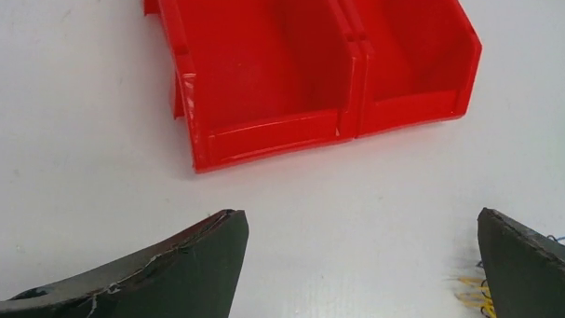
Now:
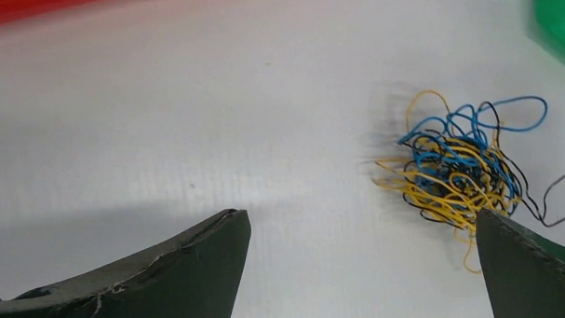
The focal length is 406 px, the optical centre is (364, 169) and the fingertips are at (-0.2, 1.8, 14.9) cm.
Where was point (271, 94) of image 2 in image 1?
[380, 220]
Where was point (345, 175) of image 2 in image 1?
[432, 288]
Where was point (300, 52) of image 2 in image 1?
[403, 192]
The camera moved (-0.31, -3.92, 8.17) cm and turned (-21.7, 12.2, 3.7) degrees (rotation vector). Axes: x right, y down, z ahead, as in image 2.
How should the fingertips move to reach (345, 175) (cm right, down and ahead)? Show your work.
In image 1: (432, 288)
Lens distortion: small
Corrected for the turn = (432, 288) rotated by (21.7, -12.2, -3.7) degrees = (345, 128)
Disparity in y = 128 - 175 = -47 px
Pixels from centre = 128 - 169 = -41 px
Depth = (focal length * move down - pixels from centre * move ahead) / disparity = (406 * (-3.92) - (-41) * 8.17) / (-47) = (-1591.52 - (-334.97)) / (-47) = -1256.55 / (-47) = 26.7 cm
Right of the camera = (x - centre x) * depth / focal length = (345 - 364) * 26.7 / 406 = -1.2 cm
Down from the camera = (y - centre y) * depth / focal length = (175 - 169) * 26.7 / 406 = 0.4 cm
Offset = (right, down, depth) - fingertips = (-1.2, 0.4, 26.7) - (-0.2, 1.8, 14.9) = (-1.0, -1.4, 11.8) cm
Between the fingers? no
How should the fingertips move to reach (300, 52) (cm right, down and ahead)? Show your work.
In image 1: (403, 192)
Lens distortion: small
Corrected for the turn = (403, 192) rotated by (21.7, -12.2, -3.7) degrees = (311, 33)
Disparity in y = 33 - 52 = -19 px
Pixels from centre = 33 - 169 = -136 px
Depth = (focal length * move down - pixels from centre * move ahead) / disparity = (406 * (-3.92) - (-136) * 8.17) / (-19) = (-1591.52 - (-1111.12)) / (-19) = -480.4 / (-19) = 25.3 cm
Right of the camera = (x - centre x) * depth / focal length = (300 - 364) * 25.3 / 406 = -4.0 cm
Down from the camera = (y - centre y) * depth / focal length = (52 - 169) * 25.3 / 406 = -7.3 cm
Offset = (right, down, depth) - fingertips = (-4.0, -7.3, 25.3) - (-0.2, 1.8, 14.9) = (-3.8, -9.1, 10.4) cm
Between the fingers? no
